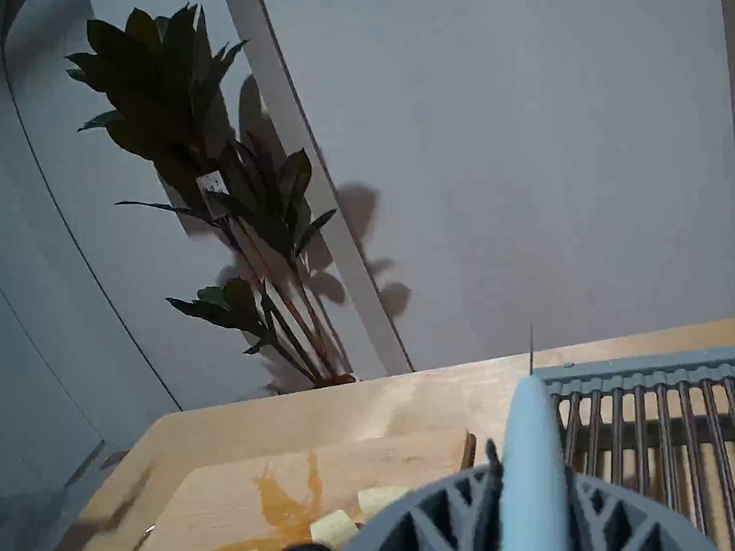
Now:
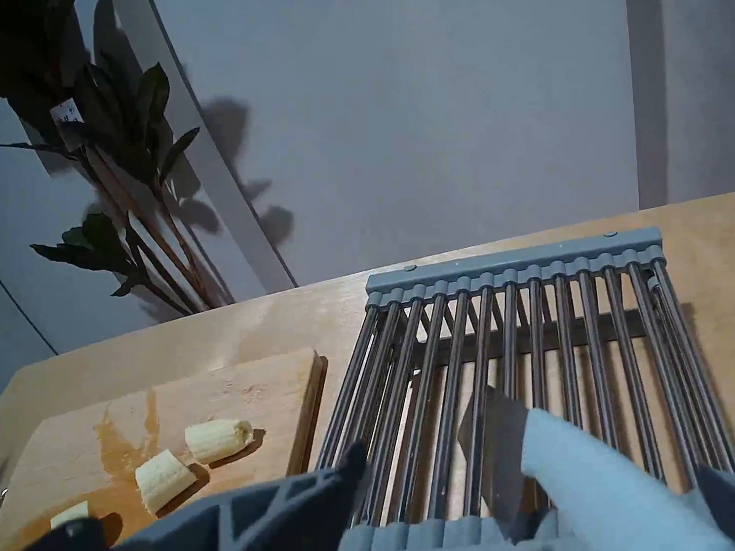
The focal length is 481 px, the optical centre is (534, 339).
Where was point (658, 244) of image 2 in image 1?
out of view
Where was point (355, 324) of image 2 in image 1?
[501, 406]
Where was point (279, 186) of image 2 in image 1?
[400, 264]
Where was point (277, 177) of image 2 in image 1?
[398, 256]
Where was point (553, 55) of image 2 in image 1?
[660, 154]
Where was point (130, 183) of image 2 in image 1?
[268, 253]
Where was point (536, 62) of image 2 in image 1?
[644, 161]
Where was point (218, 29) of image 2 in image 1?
[355, 122]
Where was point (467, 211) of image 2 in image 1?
[570, 295]
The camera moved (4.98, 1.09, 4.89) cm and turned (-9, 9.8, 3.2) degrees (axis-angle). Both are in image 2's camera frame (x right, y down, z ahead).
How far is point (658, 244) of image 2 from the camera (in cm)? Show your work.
Same point in image 1: out of view, so can't triangulate
Depth: about 32.0 cm
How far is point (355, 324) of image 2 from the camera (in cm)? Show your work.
Same point in image 1: (501, 406)
Lens distortion: small
Without the rotation = (501, 406) rotated by (9, -9.8, -3.2) degrees = (419, 335)
Disparity in x = 419 - 355 = 64 px
Pixels from centre = 419 - 534 = -115 px
Depth = (focal length * move right - pixels from centre * move ahead) / disparity = (481 * 4.98 - (-115) * 4.89) / 64 = (2395.38 - (-562.35)) / 64 = 2957.73 / 64 = 46.2 cm
